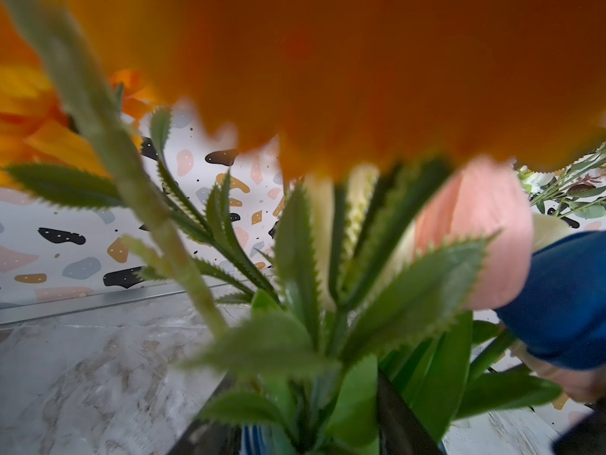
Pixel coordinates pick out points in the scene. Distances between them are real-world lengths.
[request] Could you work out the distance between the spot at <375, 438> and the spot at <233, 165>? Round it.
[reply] Looks like 37 centimetres.
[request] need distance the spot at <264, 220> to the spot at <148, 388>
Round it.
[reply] It comes to 30 centimetres.
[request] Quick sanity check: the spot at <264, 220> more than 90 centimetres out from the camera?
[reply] no
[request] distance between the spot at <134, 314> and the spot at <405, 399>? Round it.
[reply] Best guess: 37 centimetres.
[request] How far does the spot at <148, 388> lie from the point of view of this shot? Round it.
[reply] Around 28 centimetres.
